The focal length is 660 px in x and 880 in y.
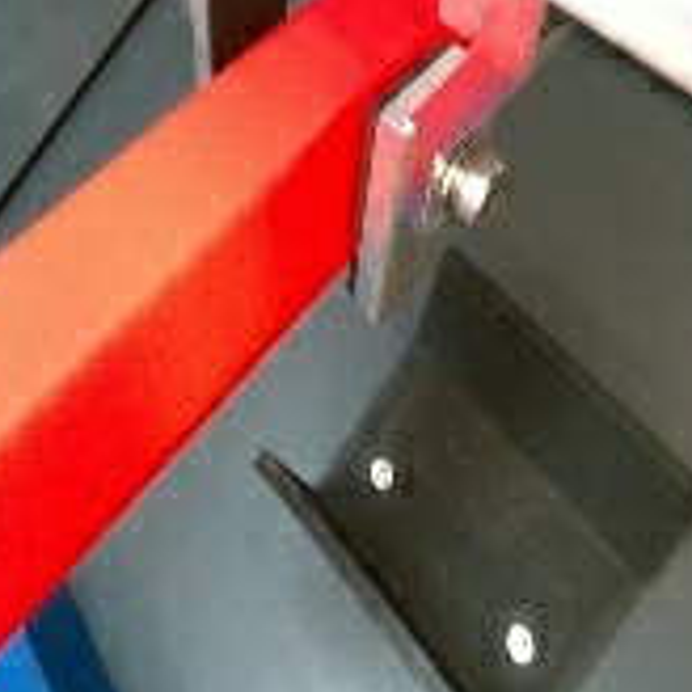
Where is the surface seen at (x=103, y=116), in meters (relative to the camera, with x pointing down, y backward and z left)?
(-0.109, -0.401, 0.153)

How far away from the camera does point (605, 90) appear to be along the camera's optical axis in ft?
1.08

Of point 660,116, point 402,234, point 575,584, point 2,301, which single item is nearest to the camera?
point 2,301

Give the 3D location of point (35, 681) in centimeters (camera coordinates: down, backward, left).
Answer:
(10.9, -27.1, 13.3)

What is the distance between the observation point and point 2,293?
9.9cm

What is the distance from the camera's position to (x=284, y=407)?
1.080 feet

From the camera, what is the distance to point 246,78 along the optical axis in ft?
0.42

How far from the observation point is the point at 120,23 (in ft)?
1.33

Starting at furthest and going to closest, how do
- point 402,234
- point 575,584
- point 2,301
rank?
point 575,584 > point 402,234 > point 2,301

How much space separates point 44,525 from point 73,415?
0.01m

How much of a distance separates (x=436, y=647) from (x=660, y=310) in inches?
5.70

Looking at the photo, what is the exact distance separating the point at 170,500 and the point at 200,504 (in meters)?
0.02

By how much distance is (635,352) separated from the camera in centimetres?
29.8

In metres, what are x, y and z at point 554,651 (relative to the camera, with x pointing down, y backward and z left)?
(0.090, -0.271, -0.081)

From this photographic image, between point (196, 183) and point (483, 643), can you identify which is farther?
point (483, 643)

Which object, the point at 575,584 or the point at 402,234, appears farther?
the point at 575,584

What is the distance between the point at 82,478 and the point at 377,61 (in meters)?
0.08

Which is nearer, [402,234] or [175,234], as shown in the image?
[175,234]

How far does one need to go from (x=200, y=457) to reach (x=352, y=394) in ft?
0.27

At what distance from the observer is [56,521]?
0.10m

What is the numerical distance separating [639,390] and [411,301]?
102mm

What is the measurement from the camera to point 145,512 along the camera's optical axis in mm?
333

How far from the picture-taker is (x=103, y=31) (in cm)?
40.1
